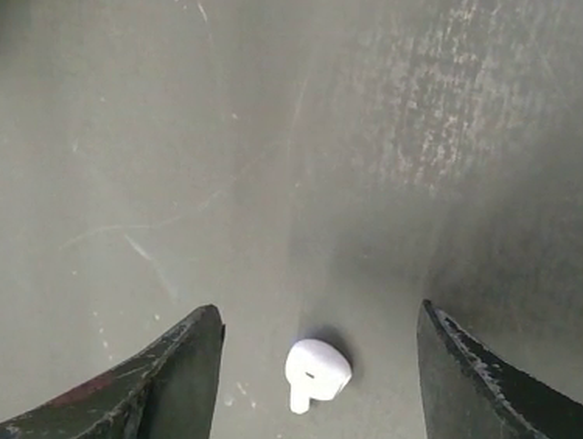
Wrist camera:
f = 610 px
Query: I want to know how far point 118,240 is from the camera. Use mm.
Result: approx. 225 mm
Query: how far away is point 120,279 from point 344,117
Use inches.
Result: approx. 4.9 in
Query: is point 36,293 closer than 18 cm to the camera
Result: no
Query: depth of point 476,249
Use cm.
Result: approx. 13.3 cm
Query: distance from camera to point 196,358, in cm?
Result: approx. 11.9 cm
